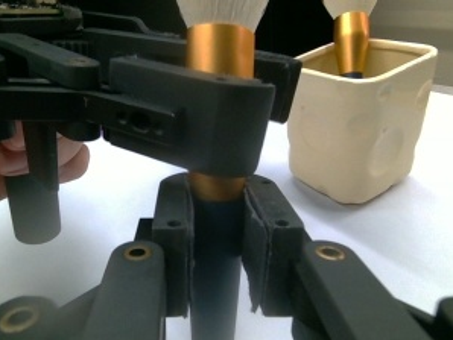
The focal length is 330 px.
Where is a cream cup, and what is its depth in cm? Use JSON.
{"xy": [359, 129], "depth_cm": 22.4}
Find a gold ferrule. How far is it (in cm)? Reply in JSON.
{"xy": [219, 49], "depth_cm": 7.5}
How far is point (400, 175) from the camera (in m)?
0.268
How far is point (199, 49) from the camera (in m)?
0.076
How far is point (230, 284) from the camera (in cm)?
9.1
